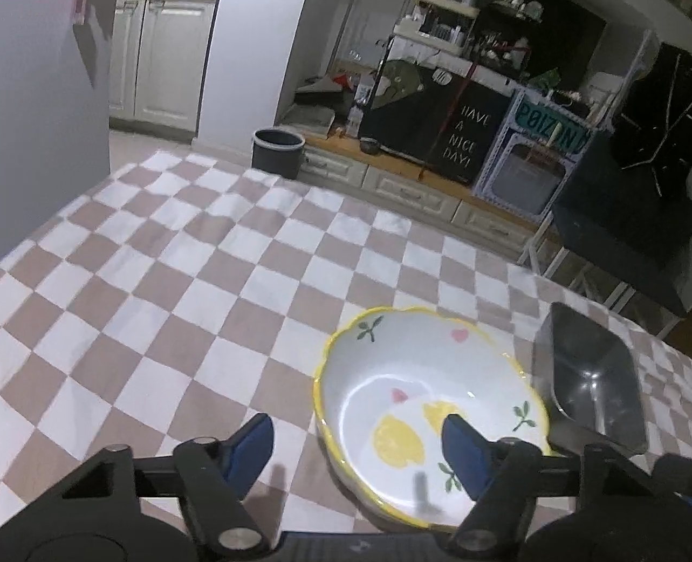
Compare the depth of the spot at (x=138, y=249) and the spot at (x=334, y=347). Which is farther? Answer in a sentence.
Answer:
Out of the spot at (x=138, y=249) and the spot at (x=334, y=347), the one further from the camera is the spot at (x=138, y=249).
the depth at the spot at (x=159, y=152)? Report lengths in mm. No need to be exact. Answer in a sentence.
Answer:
The camera is separated from the spot at (x=159, y=152) by 433 mm.
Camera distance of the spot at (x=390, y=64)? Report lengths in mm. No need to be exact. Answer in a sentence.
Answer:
From where the picture was taken, the spot at (x=390, y=64) is about 1702 mm away.
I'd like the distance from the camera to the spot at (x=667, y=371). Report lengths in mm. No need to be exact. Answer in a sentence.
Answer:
The camera is separated from the spot at (x=667, y=371) by 386 mm.
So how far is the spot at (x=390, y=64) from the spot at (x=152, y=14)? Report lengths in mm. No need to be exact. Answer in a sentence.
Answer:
The distance of the spot at (x=390, y=64) from the spot at (x=152, y=14) is about 1312 mm.
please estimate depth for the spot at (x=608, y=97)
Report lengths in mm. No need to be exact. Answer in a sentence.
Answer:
The estimated depth of the spot at (x=608, y=97) from the camera is 1443 mm.
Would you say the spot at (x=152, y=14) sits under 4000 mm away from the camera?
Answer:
Yes.
